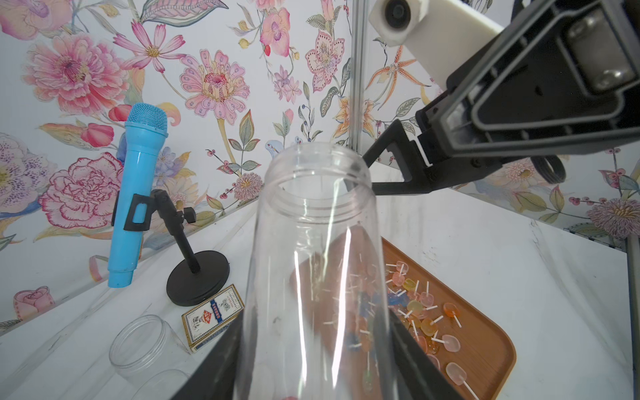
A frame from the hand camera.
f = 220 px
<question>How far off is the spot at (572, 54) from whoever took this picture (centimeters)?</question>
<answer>About 8.6 centimeters.</answer>
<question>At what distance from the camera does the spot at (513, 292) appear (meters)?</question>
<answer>About 0.387 meters.</answer>
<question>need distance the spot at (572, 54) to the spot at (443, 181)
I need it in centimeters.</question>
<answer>About 10.0 centimeters.</answer>
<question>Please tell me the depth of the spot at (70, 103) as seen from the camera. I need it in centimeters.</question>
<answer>About 36.5 centimeters.</answer>
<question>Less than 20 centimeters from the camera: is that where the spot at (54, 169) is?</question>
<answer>No.</answer>
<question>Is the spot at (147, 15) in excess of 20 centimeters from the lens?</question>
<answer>Yes.</answer>
